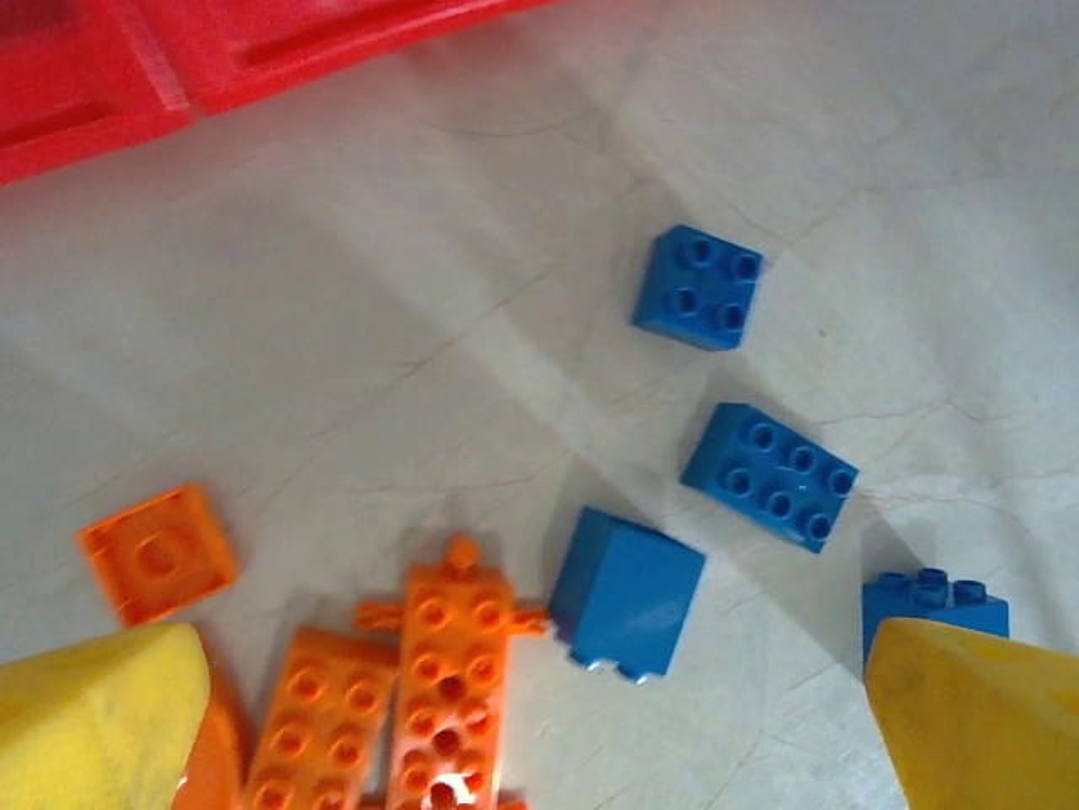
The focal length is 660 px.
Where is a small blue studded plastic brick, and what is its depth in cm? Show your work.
Position in the image: (628, 581)
Endpoints: (598, 665), (646, 528)
Apparent span = sqrt((646 - 598)^2 + (665 - 528)^2) = 145 px
True span ≈ 4.2 cm
Distance from the camera = focal length * true span / apparent span = 660 * 4.2 / 145 = 19.1 cm
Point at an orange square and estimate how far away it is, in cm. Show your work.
Position in the image: (159, 557)
Endpoints: (102, 583), (219, 528)
Apparent span = sqrt((219 - 102)^2 + (583 - 528)^2) = 129 px
True span ≈ 3.4 cm
Distance from the camera = focal length * true span / apparent span = 660 * 3.4 / 129 = 17.4 cm
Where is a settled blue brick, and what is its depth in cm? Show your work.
Position in the image: (698, 287)
Endpoints: (683, 341), (713, 237)
Apparent span = sqrt((713 - 683)^2 + (341 - 237)^2) = 108 px
True span ≈ 3.3 cm
Distance from the camera = focal length * true span / apparent span = 660 * 3.3 / 108 = 20.2 cm
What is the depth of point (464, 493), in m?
0.213
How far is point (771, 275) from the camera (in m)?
0.232
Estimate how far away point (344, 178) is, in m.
0.204
